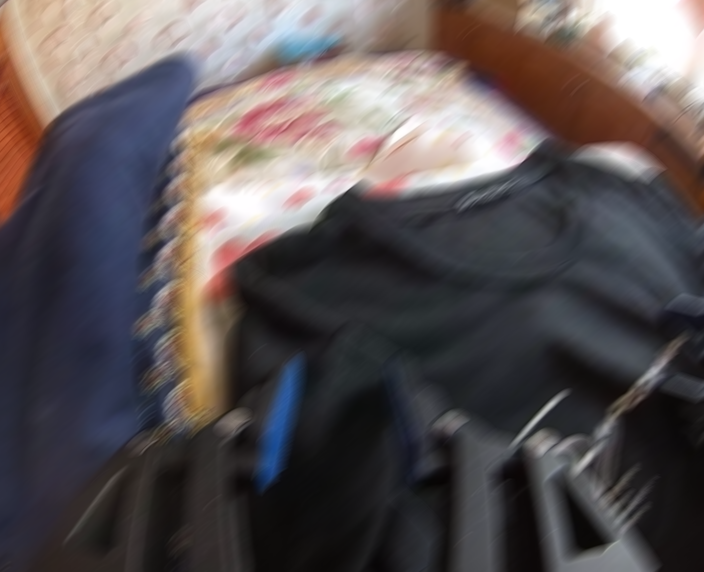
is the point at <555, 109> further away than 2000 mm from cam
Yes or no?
No
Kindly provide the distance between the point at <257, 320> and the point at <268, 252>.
43 mm
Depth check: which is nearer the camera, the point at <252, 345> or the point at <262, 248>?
The point at <252, 345>
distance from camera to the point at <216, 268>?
167 mm
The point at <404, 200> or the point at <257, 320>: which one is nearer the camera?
The point at <257, 320>
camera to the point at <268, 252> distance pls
161 mm
